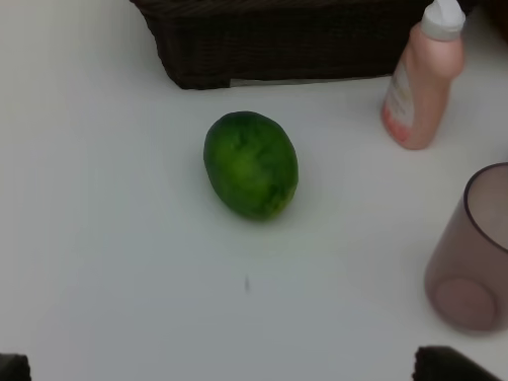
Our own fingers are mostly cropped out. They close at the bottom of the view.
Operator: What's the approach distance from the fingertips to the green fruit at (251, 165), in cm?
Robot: 29.9 cm
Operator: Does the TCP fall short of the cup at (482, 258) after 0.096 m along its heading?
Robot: yes
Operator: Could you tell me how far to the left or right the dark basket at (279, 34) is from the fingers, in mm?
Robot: 59 mm right
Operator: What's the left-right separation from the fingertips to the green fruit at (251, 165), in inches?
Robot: 1.2 in right
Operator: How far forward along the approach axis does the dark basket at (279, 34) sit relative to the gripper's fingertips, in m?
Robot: 0.400 m
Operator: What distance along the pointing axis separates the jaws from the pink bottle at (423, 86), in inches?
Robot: 13.5 in
